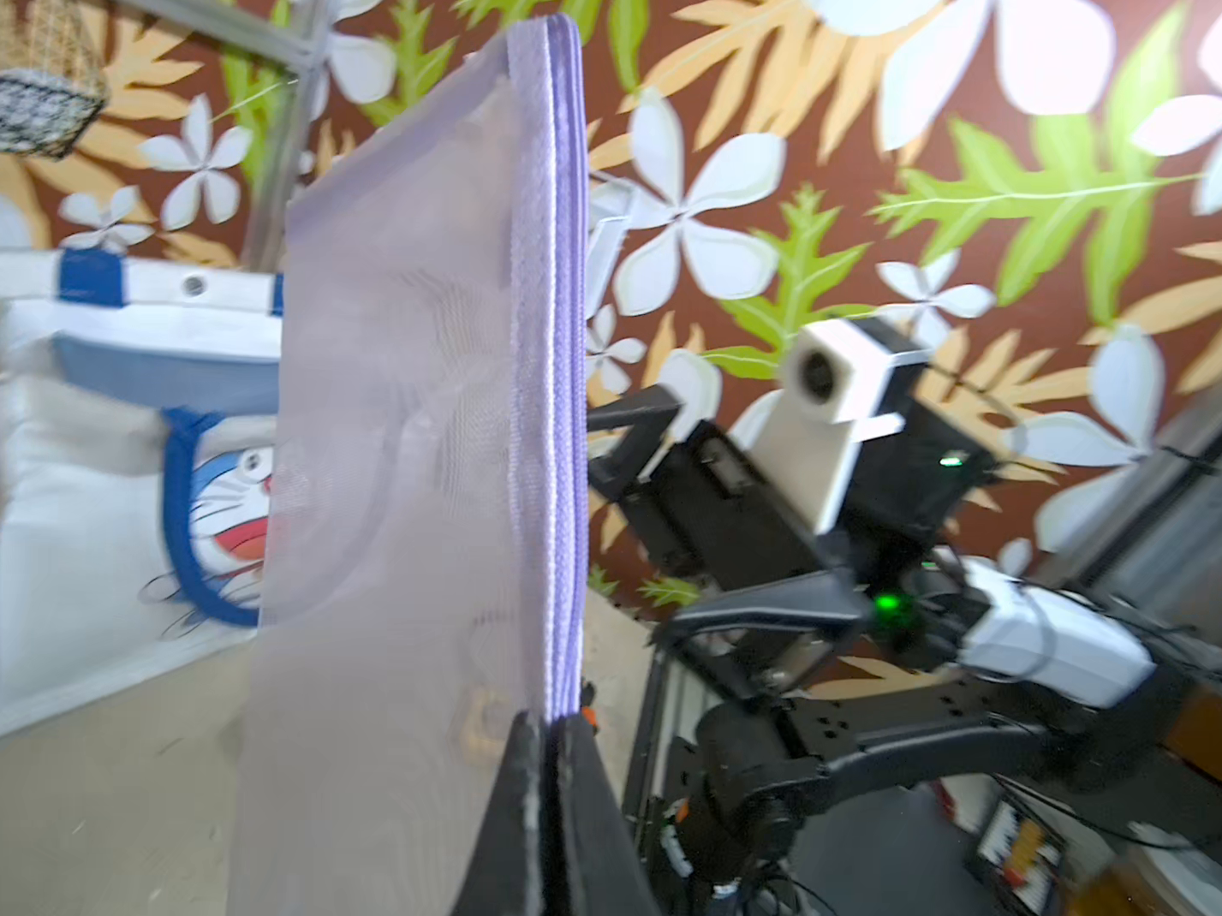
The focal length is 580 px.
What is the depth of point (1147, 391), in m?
0.537
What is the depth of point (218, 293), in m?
0.450
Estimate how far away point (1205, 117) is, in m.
0.478
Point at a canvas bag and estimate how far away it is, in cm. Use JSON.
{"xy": [51, 406], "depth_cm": 28.0}
